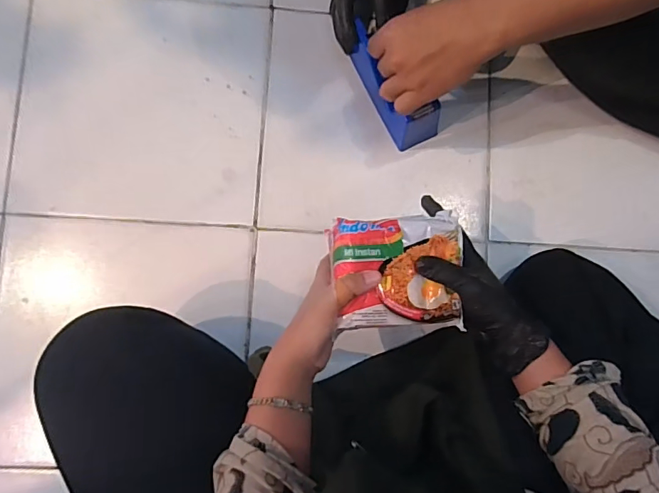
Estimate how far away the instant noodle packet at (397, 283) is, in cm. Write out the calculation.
Opposite edges: (328, 252), (462, 252)
True size: about 12.3 cm
Size in pixels = 462 - 328 = 134 px
Focal length: about 470 px
Distance = focal length * true size / size in pixels = 470 * 12.3 / 134 = 43.1 cm
